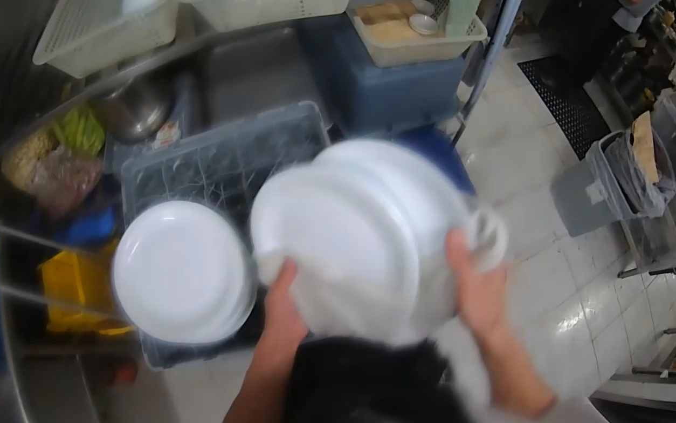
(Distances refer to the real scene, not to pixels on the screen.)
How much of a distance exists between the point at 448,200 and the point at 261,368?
337 millimetres

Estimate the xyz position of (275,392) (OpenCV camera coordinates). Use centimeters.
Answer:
(-8.4, 25.5, 41.6)

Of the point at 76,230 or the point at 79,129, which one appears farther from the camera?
the point at 76,230

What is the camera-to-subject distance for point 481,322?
308mm

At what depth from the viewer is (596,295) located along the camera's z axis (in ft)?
4.703

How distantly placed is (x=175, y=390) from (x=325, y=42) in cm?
142.8

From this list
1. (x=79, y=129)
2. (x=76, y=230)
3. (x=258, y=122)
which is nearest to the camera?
(x=258, y=122)

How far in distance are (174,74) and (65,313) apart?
851mm

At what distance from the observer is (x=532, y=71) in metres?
1.821

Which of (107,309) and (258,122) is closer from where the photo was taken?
(258,122)

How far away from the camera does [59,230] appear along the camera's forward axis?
0.856m

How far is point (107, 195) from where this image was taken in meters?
0.907

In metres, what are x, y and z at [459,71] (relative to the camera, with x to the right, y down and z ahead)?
(0.337, -0.376, 0.811)

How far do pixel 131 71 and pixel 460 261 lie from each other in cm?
60.9

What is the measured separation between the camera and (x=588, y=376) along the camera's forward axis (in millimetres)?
1261

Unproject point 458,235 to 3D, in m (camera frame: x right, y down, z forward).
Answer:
(0.118, 0.023, 0.311)

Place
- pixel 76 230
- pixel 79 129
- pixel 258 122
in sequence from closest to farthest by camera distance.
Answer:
pixel 258 122, pixel 79 129, pixel 76 230

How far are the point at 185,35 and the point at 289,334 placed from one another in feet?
1.767

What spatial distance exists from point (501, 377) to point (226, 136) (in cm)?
69.6

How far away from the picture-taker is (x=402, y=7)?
0.758m

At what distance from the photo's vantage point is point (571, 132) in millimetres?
1704

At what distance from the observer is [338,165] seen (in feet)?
1.179
